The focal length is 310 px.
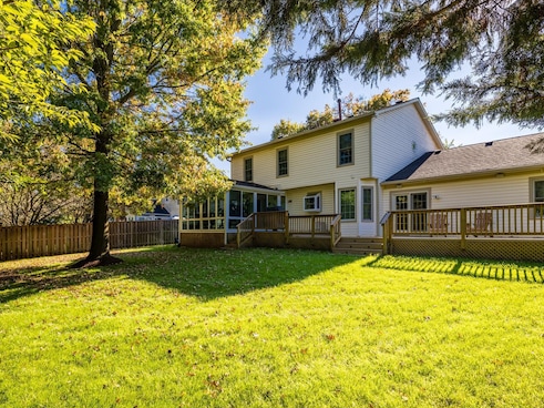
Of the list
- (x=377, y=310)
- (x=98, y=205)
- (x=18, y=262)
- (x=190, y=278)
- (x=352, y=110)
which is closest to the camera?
(x=377, y=310)

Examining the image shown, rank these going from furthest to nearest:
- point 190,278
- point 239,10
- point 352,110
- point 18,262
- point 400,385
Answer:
point 352,110
point 18,262
point 190,278
point 239,10
point 400,385

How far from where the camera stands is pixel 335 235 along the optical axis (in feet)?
40.2

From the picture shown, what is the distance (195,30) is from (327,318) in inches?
319

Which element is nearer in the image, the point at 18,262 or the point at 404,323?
the point at 404,323

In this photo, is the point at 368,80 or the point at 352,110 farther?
the point at 352,110

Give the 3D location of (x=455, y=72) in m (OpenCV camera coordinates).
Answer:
(2.26, -1.61, 3.88)

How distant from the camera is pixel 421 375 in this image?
9.59 feet

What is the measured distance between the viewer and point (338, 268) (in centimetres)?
820

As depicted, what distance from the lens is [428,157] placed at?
1597cm

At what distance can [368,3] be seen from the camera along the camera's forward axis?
3.48 m

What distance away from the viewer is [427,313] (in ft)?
15.1

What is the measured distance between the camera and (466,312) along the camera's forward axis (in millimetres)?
4639

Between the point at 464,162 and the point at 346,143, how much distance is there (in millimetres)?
5122

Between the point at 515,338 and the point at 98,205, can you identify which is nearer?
the point at 515,338

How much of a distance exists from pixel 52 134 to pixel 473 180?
14.3 m

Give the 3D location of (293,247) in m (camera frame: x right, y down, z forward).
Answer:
(0.90, 1.91, 13.22)

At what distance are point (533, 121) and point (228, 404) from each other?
4926mm

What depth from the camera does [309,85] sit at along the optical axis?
3.98 meters

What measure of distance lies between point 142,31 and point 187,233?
34.9ft

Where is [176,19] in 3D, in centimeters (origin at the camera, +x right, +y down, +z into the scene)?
(-250, -480, 824)

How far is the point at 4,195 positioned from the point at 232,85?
40.0 ft

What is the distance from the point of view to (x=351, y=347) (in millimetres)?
3532
